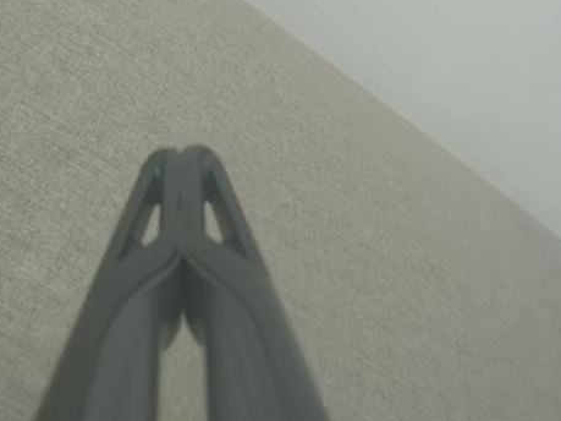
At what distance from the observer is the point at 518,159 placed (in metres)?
0.784

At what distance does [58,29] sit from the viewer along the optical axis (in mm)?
266

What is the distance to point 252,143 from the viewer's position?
1.049 ft

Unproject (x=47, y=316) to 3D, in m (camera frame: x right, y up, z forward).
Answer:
(-0.076, -0.035, 0.193)

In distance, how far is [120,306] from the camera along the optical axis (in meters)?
0.073

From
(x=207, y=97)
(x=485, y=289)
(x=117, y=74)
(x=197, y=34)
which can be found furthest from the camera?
(x=485, y=289)

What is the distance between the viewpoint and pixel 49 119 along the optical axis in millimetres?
234

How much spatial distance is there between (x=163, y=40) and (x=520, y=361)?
0.282 metres

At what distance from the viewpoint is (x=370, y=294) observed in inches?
12.52

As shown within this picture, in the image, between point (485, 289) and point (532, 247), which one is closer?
point (485, 289)

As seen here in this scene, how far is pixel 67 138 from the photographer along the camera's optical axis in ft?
0.769

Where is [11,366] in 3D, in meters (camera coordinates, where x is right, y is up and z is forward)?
(-0.081, -0.047, 0.179)

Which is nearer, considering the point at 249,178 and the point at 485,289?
the point at 249,178

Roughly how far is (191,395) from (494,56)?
593 mm

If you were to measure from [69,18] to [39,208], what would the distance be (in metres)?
0.115

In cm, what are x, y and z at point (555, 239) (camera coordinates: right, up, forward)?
(25.0, -2.4, 58.6)

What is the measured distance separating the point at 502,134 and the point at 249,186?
55.0cm

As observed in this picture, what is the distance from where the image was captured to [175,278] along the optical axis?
8.0 cm

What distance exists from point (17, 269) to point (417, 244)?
0.830ft

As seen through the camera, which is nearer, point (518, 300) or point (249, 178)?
point (249, 178)

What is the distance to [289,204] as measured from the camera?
1.022 feet

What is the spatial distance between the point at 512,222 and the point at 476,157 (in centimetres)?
26.7

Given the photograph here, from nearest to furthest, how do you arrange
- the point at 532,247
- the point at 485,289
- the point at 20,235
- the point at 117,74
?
the point at 20,235 → the point at 117,74 → the point at 485,289 → the point at 532,247
